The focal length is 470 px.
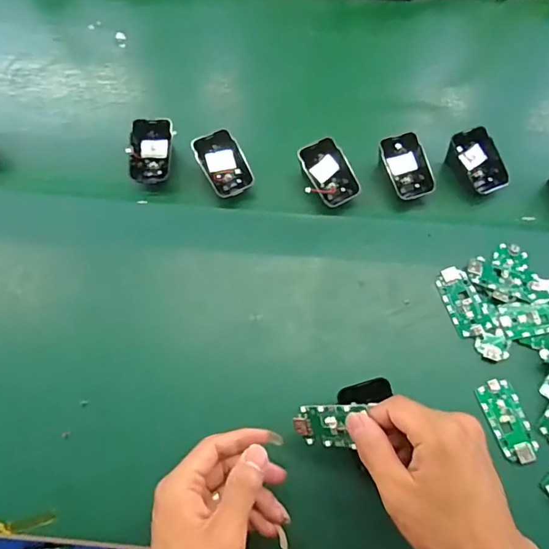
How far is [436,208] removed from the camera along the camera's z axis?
48.8 centimetres

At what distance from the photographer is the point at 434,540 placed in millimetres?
287

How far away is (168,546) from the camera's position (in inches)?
11.85

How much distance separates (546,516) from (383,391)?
0.16 metres

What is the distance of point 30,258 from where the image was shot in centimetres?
47.5

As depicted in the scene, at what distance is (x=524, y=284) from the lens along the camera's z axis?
43.2 centimetres

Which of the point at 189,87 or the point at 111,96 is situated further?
the point at 189,87

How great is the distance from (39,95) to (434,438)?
22.08 inches

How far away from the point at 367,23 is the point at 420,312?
0.45 meters

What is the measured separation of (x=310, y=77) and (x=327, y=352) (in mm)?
435

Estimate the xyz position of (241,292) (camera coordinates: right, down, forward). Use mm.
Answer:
(-30, 16, 444)

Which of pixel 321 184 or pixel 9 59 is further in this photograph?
pixel 9 59

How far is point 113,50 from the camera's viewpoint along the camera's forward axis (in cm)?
59.8

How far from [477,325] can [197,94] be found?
48.5 cm

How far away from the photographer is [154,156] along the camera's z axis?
502mm

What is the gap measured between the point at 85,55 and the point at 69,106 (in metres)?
0.10

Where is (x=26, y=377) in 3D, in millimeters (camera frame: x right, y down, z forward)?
(-220, 90, 434)

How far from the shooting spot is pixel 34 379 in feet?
1.42

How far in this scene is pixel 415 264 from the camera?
455 millimetres

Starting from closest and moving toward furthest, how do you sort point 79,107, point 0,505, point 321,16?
point 0,505 → point 79,107 → point 321,16

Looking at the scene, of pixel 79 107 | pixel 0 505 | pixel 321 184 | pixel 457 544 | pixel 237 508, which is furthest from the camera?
pixel 79 107

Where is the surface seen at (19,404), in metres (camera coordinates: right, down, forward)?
(-0.222, 0.112, 0.427)

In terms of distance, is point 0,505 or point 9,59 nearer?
point 0,505
